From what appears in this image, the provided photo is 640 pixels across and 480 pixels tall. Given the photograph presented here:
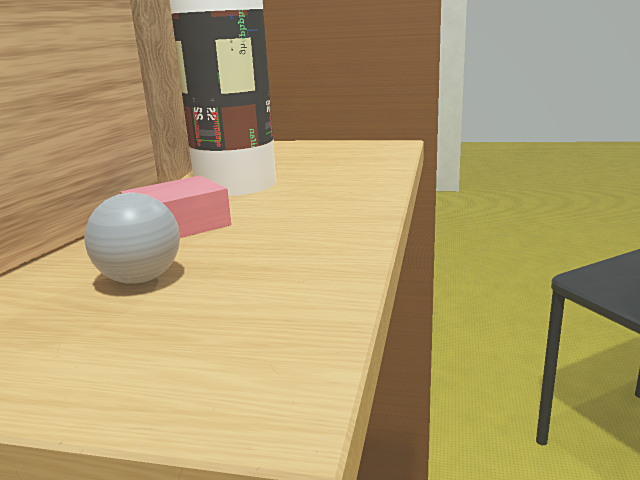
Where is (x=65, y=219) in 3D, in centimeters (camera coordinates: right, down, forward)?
(-17.7, -1.4, 39.8)

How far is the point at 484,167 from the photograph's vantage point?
4017mm

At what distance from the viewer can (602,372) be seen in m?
1.734

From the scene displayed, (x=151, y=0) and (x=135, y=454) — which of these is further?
(x=151, y=0)

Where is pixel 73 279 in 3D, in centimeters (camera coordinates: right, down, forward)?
(-15.0, 2.4, 34.9)

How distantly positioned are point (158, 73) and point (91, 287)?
0.245 meters

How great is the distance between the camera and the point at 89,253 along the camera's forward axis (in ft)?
1.048

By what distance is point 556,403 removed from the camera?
160.9cm

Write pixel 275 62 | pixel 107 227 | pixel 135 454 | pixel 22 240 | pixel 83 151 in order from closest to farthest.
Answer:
pixel 135 454, pixel 107 227, pixel 22 240, pixel 83 151, pixel 275 62

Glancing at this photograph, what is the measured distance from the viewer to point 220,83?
0.465 metres

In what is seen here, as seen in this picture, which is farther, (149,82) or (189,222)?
(149,82)

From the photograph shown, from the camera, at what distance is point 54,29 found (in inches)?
14.67

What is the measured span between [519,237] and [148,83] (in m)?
2.546

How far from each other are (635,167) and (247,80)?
4.018m

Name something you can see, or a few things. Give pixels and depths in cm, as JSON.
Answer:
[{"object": "ball", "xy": [132, 238], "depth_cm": 31.0}]

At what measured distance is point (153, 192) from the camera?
416mm

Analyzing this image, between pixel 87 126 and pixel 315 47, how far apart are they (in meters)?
0.573

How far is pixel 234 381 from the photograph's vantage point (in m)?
0.243
